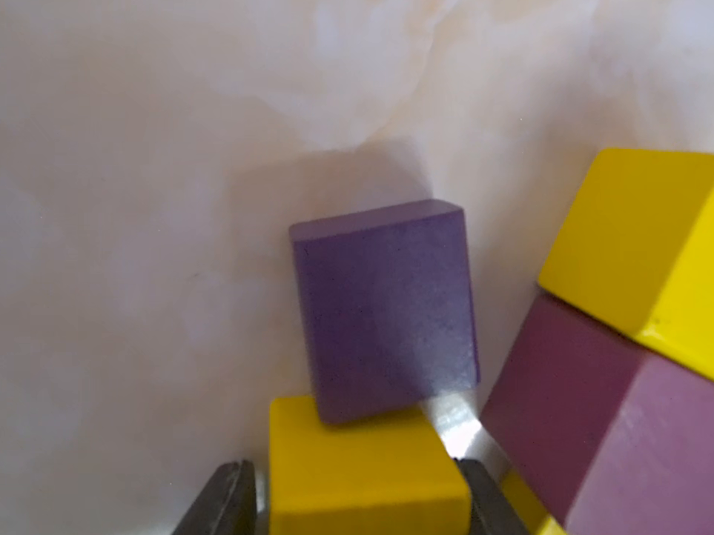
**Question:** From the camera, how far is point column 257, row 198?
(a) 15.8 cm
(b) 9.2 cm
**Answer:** b

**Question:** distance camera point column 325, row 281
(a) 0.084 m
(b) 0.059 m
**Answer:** a

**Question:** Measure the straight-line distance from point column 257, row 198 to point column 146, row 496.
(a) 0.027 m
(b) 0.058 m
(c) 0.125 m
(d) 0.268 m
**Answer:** b

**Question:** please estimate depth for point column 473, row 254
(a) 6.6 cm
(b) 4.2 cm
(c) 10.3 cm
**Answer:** c

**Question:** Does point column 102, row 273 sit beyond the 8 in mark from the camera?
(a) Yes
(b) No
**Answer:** b

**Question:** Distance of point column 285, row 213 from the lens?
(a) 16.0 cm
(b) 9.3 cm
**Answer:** b

